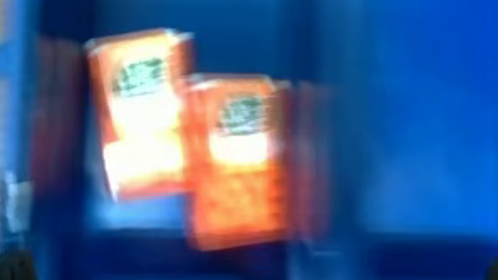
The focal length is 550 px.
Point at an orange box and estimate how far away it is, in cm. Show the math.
Position in the image: (138, 61)
Edge pixels: (137, 32), (159, 195)
Apparent span = √((159 − 137)² + (195 − 32)²) = 164 px
Real span ≈ 6.2 cm
Depth = focal length × real span / apparent span = 550 × 6.2 / 164 = 20.8 cm
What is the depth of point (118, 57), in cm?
20.5
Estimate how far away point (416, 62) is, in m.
0.24
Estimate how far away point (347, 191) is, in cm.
15.3
